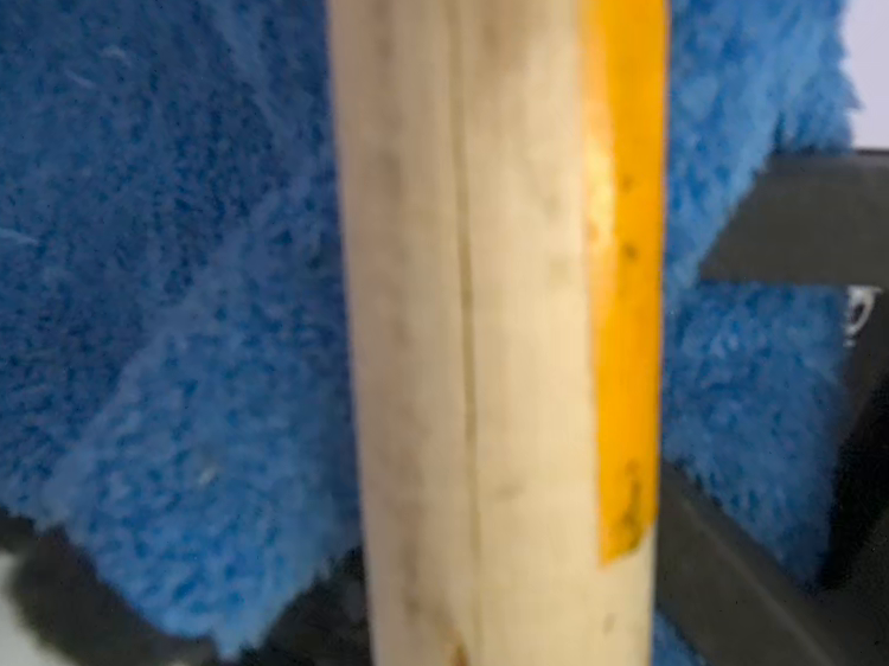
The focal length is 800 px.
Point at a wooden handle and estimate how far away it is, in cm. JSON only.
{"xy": [493, 302], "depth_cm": 5.6}
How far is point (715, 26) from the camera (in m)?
0.065
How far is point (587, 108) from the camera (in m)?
0.055
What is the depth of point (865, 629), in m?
0.081
